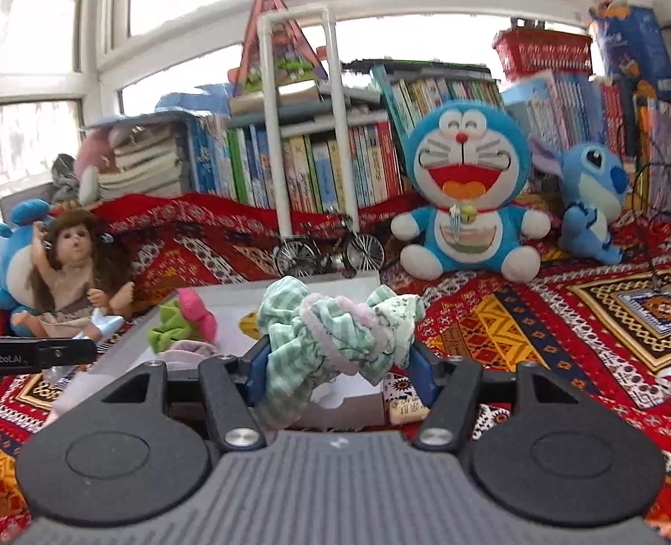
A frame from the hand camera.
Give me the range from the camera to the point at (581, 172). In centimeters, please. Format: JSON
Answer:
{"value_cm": 37.5}
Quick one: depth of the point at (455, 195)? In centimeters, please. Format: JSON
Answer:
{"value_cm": 39.6}
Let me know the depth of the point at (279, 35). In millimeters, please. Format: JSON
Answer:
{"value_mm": 501}
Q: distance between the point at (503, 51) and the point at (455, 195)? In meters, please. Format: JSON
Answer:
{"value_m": 0.406}
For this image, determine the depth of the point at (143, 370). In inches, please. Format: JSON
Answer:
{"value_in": 3.2}
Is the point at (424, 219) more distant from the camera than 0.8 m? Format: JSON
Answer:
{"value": false}
